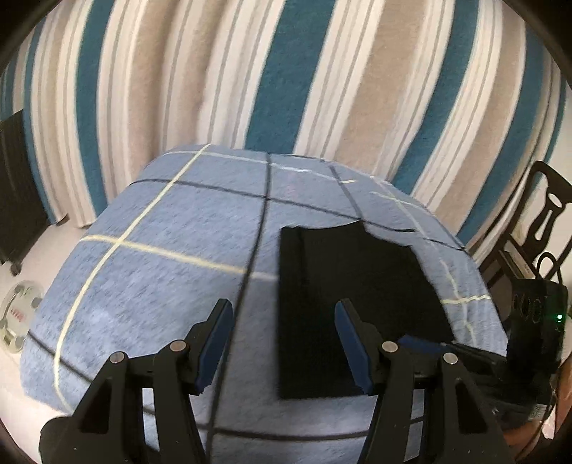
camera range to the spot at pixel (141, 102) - 41.7 cm
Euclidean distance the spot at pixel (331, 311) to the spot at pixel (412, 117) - 67.9 cm
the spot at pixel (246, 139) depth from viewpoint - 57.9 cm
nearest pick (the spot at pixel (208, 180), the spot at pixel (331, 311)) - the spot at pixel (331, 311)
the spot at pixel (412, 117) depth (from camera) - 52.8 cm
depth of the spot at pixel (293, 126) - 52.7 cm
